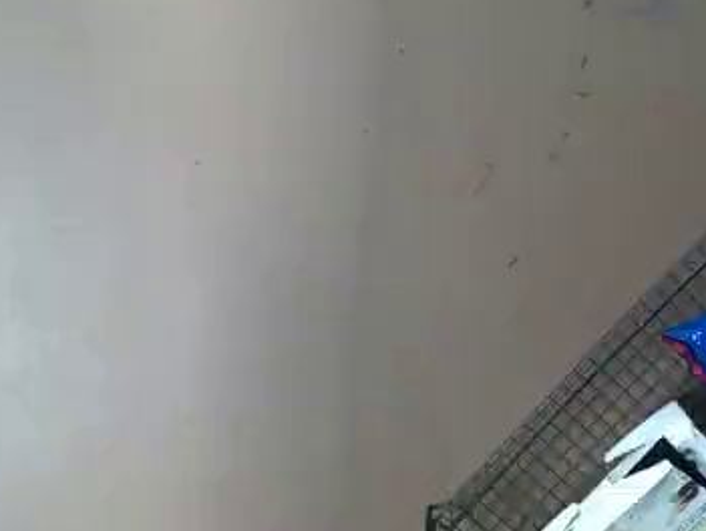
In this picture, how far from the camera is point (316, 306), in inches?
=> 21.5
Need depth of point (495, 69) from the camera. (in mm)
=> 514
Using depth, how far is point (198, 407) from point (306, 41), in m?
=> 0.263
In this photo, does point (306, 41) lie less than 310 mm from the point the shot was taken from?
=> no
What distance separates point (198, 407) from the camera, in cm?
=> 56.4
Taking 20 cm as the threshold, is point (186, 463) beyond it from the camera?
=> yes
